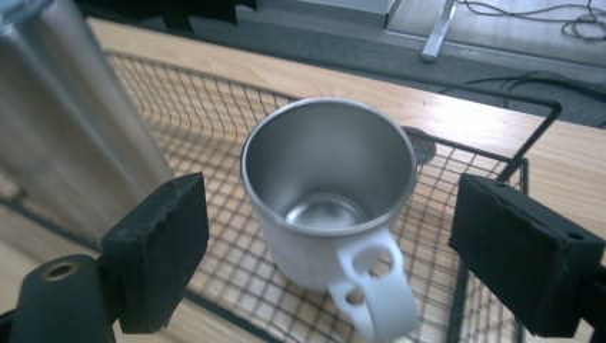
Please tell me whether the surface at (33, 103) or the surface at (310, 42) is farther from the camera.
the surface at (310, 42)
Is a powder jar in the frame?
no
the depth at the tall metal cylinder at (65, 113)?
0.166 m
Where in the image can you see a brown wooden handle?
I can't answer that: there isn't a brown wooden handle in the photo.
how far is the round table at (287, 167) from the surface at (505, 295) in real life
I don't see any round table in this image.
